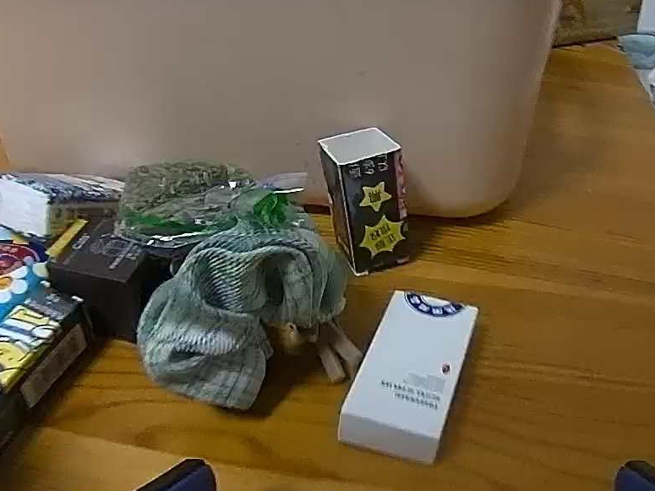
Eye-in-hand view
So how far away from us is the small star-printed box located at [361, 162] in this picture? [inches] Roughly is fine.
9
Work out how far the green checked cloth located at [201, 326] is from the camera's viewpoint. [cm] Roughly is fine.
17
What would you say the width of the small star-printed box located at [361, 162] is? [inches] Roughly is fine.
1
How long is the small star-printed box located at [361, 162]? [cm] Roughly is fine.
6
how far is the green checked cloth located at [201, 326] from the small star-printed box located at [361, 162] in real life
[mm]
87
